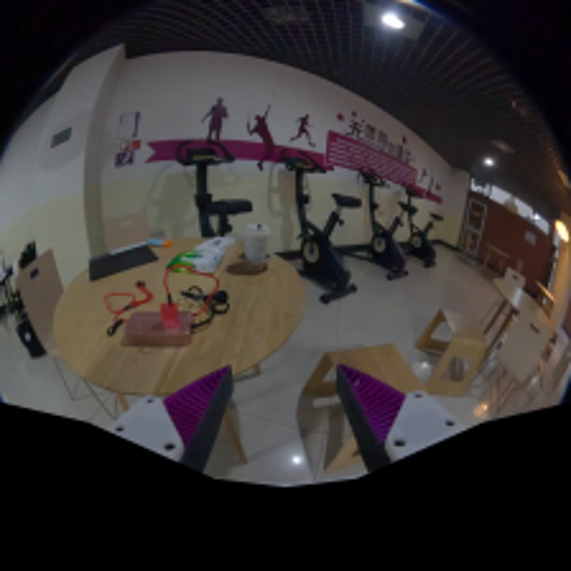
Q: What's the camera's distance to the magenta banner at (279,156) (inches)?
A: 90.7 in
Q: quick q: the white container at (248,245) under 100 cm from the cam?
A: yes
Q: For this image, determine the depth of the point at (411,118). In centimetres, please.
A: 263.1 cm
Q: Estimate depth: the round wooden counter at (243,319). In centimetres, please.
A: 52.4 cm
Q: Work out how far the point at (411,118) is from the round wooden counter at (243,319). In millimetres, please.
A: 4442 mm
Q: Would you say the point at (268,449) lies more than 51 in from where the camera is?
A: no
